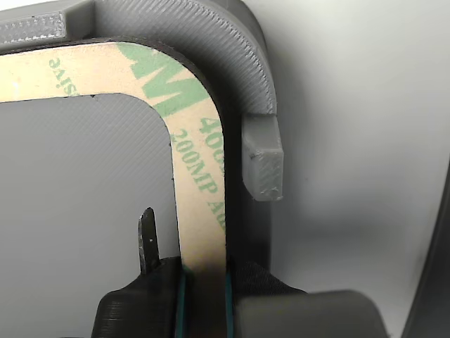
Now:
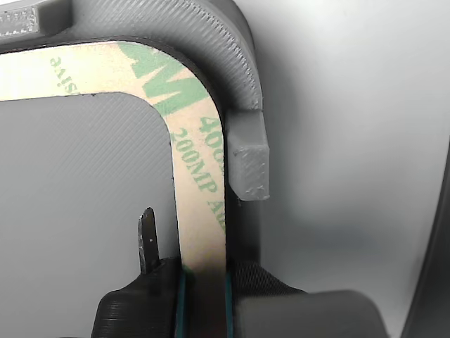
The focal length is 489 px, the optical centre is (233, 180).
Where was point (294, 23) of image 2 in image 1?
[306, 29]
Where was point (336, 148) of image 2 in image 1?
[343, 149]
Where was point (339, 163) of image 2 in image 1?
[346, 164]
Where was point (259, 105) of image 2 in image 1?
[273, 110]
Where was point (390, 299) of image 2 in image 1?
[392, 297]
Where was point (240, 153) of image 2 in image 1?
[256, 156]
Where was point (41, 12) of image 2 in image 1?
[67, 17]
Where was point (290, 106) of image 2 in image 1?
[300, 109]
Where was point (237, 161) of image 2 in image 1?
[253, 164]
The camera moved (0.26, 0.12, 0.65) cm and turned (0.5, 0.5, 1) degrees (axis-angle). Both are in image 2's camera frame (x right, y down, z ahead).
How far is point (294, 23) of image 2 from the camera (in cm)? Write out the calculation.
In image 1: (306, 29)
Lens distortion: too large to triangulate
Estimated depth: about 15.4 cm
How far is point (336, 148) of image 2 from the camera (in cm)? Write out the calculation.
In image 1: (343, 149)
Lens distortion: small
With the camera's turn undone = (343, 149) rotated by (-0.5, -0.5, -1) degrees = (338, 151)
Parallax in y = 151 - 148 = 3 px, too small to triangulate
Estimated depth: about 17.6 cm
